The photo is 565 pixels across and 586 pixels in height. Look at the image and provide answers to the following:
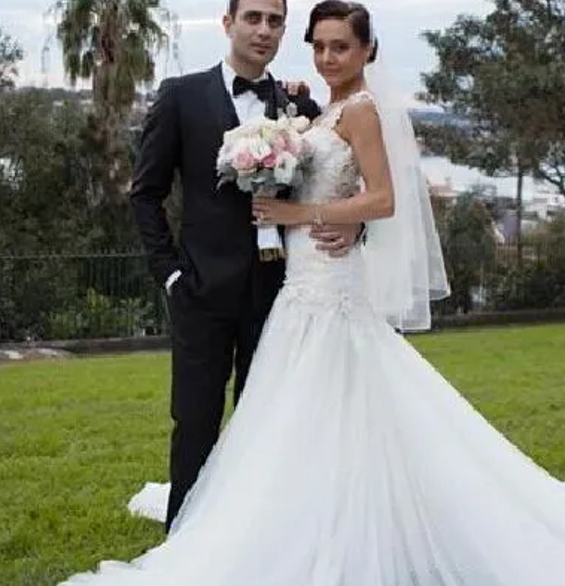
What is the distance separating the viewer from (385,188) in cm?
406

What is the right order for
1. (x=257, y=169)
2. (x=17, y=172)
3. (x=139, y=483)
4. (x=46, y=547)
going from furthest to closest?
(x=17, y=172) > (x=139, y=483) > (x=46, y=547) > (x=257, y=169)

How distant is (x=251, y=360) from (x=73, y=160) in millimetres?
17083

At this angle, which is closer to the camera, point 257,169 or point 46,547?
point 257,169

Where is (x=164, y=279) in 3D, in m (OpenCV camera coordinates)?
(-0.46, -0.05, 4.45)

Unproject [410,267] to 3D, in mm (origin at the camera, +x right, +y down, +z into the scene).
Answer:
(497, -98, 4333)

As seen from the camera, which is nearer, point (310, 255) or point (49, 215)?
point (310, 255)

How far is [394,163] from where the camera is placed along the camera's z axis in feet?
14.1

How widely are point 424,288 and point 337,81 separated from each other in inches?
34.9

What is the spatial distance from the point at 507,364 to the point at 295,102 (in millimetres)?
6995

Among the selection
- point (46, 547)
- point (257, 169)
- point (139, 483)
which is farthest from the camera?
point (139, 483)

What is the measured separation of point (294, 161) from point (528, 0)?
18143 mm

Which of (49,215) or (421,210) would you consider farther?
(49,215)

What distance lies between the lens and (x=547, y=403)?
27.7 ft

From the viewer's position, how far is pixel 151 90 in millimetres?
21860

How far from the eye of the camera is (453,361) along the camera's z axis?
1155cm

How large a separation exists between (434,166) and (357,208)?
19.9 m

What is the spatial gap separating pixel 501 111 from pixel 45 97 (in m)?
8.27

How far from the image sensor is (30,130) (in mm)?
19503

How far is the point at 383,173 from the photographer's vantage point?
13.3 feet

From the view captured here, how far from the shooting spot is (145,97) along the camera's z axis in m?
23.1

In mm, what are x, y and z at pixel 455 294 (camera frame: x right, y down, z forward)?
(3120, 26, 20113)

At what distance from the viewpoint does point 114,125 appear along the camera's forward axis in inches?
838
